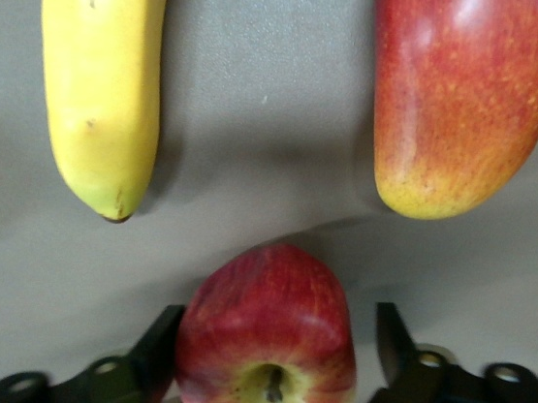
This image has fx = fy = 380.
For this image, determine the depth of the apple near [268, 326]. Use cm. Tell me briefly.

12.3 centimeters, roughly.

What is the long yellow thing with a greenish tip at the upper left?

A banana

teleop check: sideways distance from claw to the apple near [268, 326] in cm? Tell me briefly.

Roughly 0.2 centimeters left for the apple near [268, 326].

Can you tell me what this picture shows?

Three pieces of fruit lie on a plain grey surface, one yellow and two reddish, with black gripper fingers on either side of the nearest one.

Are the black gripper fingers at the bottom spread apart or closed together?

Spread apart

